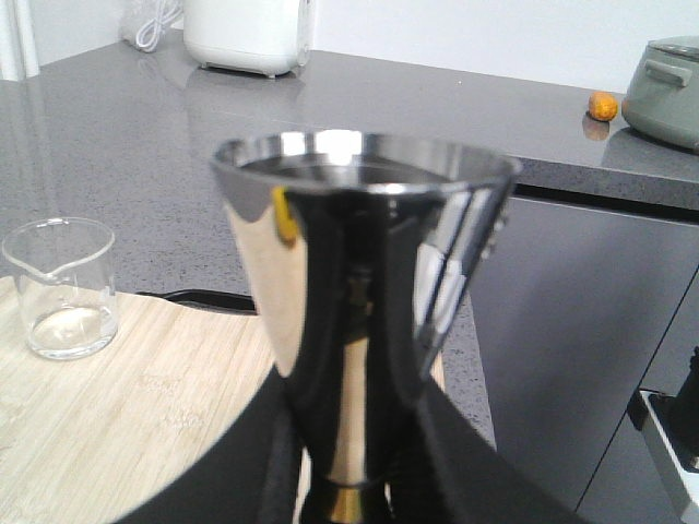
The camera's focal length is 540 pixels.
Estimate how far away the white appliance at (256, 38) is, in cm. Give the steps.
Actual size: about 21.7 cm
Edge pixels: (184, 38), (309, 38)
Apparent size = 309 - 184 = 125 px
Distance = focal length * actual size / apparent size = 540 * 21.7 / 125 = 93.7 cm
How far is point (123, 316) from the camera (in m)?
0.320
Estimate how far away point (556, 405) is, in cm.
95.1
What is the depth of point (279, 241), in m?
0.067
